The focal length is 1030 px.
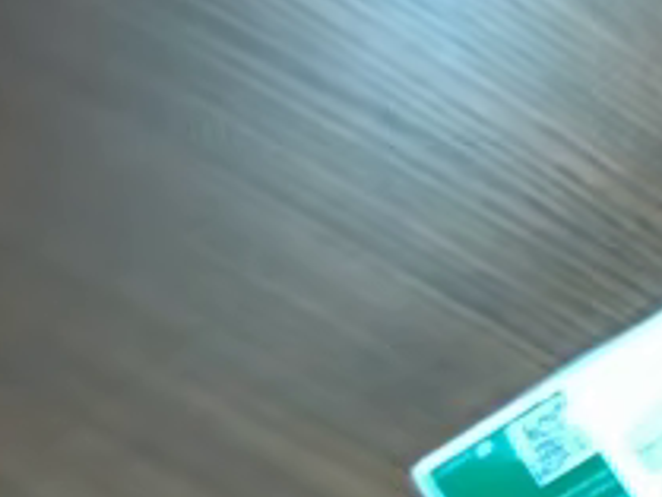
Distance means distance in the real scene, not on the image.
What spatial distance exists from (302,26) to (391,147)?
0.112ft

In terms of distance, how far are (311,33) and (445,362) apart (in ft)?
0.266

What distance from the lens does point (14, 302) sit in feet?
0.906

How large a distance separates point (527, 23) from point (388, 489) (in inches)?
4.41

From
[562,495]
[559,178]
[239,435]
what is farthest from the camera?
[239,435]

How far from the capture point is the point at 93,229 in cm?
26.8

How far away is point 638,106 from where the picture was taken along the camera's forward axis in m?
0.221

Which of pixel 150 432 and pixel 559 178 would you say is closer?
pixel 559 178

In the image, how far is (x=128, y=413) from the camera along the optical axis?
0.267 meters

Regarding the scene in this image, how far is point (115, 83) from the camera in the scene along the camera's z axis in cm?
26.4

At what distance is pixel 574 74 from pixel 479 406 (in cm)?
7.9

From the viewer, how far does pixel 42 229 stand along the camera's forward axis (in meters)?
0.272

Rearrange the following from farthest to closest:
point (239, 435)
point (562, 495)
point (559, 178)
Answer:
point (239, 435) > point (559, 178) > point (562, 495)

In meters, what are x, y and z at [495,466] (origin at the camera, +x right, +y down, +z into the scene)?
(0.033, 0.044, 0.207)

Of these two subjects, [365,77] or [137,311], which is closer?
[365,77]

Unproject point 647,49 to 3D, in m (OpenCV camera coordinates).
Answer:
(0.069, -0.044, 0.220)

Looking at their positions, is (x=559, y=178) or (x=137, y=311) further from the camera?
(x=137, y=311)

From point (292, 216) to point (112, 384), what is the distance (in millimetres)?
62

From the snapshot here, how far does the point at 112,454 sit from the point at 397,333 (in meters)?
0.078

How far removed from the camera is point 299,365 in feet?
0.823

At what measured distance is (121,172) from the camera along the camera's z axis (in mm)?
265

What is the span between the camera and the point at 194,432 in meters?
0.261

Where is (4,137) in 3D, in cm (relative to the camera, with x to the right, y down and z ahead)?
(-7.5, -2.6, 27.5)
